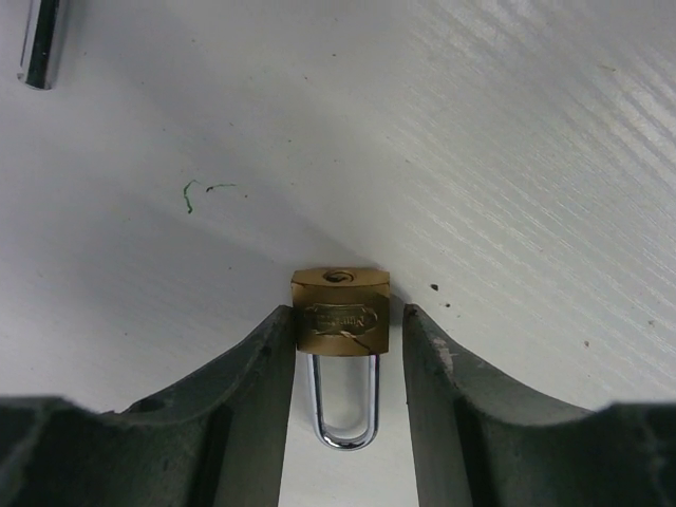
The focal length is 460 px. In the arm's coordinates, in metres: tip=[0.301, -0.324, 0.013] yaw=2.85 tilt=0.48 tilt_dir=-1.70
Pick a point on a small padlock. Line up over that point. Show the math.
Small padlock: pixel (339, 295)
Going straight down, the gripper lands at: (348, 311)
Error right in the picture ≈ -0.002 m
Error up in the picture ≈ 0.011 m
Picture right, in the arm's axes = (cos(yaw), sin(yaw)) = (cos(2.85), sin(2.85)) = (-0.958, 0.287)
Picture up, in the arm's axes = (-sin(yaw), cos(yaw)) = (-0.287, -0.958)
Move = error right × picture right + error up × picture up = -0.002 × (-0.958, 0.287) + 0.011 × (-0.287, -0.958) = (-0.001, -0.011) m
Target = tip + move = (0.301, -0.324) + (-0.001, -0.011) = (0.300, -0.335) m
Distance to move = √((-0.001)² + (-0.011)²) = 0.011 m
Lined up before moving (within 0.02 m)? 0.011 < 0.02, so yes
